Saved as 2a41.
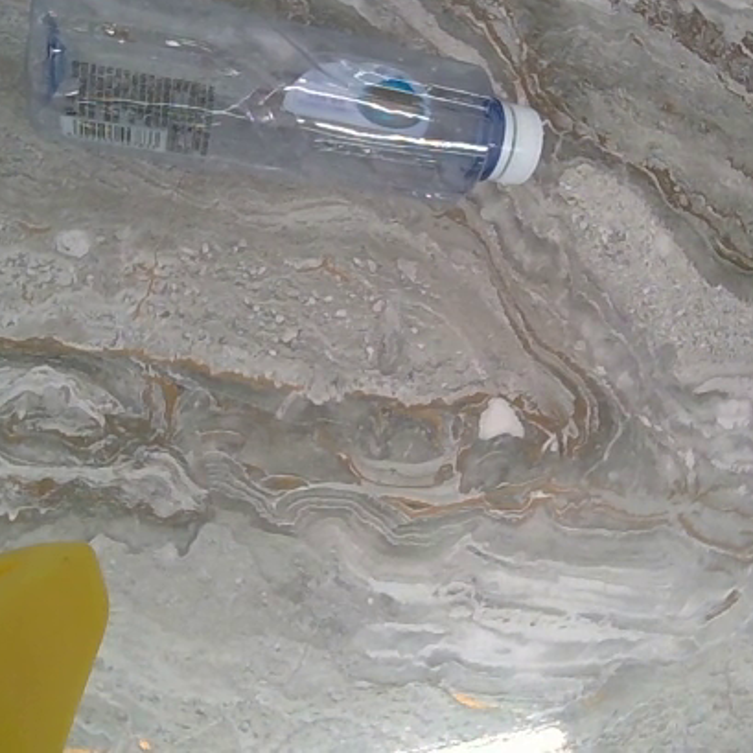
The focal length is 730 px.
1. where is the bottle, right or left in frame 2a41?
Left.
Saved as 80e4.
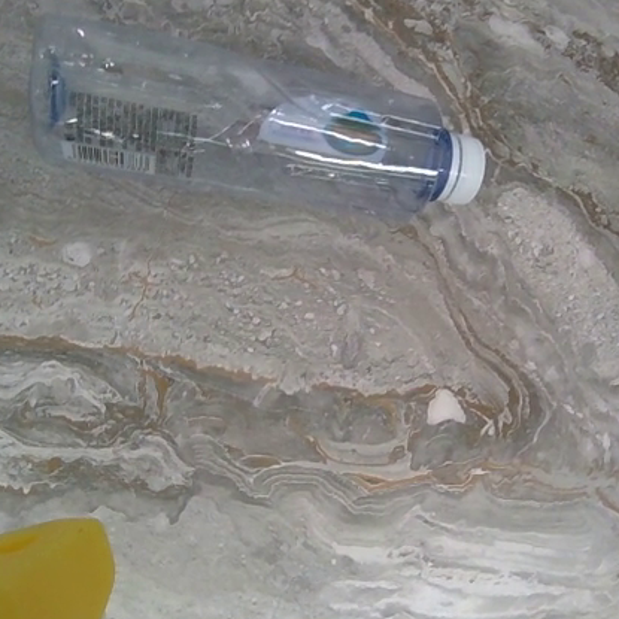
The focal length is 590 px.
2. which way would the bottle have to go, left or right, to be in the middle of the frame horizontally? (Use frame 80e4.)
Right.
